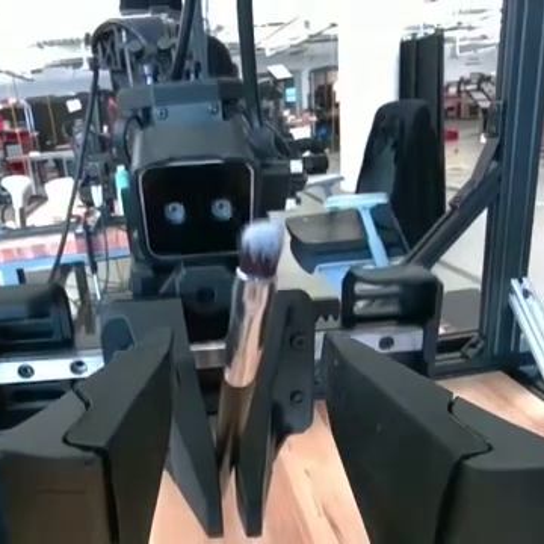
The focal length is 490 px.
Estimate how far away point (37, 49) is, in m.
4.452
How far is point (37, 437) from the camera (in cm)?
6.2
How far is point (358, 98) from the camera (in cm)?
428.5
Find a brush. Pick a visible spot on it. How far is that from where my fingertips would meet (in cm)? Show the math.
Where the fingertips would meet: at (253, 361), depth ≈ 11.0 cm
Brush: at (260, 242), depth ≈ 12.1 cm
Forward = object depth − fingertip depth = 12.1 − 11.0 = 1.1 cm
Right of the fingertips ≈ 0.3 cm
Down from the fingertips ≈ -2.7 cm
Straight-line distance = √(forward² + right² + down²) = √(1.1² + 0.3² + (-2.7)²) = 2.9 cm
